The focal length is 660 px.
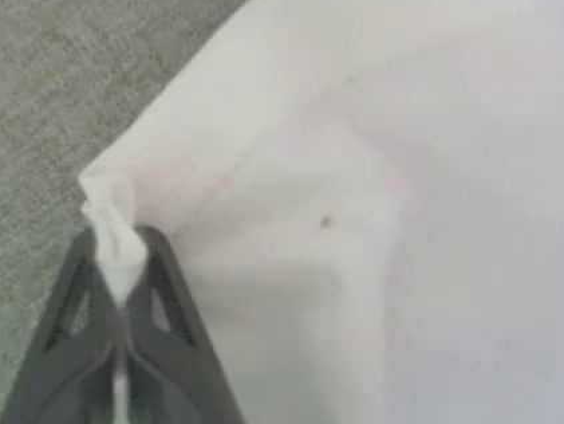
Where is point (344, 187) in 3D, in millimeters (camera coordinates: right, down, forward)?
(9, -4, 106)

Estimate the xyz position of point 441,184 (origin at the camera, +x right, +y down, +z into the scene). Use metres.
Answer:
(0.024, -0.004, 0.109)

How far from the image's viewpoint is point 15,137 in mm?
103

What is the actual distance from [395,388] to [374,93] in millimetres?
45

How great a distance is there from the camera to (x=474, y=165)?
4.32 inches

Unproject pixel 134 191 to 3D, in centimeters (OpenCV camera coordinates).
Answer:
(-2.3, -0.3, 10.3)

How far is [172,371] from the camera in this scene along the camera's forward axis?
0.246ft

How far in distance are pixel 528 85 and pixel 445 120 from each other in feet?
0.05

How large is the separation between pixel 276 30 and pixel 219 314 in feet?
0.15

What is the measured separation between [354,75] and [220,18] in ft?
0.08

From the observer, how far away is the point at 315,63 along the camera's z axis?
0.357 feet

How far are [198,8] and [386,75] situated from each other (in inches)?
1.27

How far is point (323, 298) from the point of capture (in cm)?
10.3

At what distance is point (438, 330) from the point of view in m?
0.11

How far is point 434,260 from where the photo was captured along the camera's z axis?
0.11 metres

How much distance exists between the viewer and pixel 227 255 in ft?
0.34

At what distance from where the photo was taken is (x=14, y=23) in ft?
0.34

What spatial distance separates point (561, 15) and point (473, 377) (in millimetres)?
58
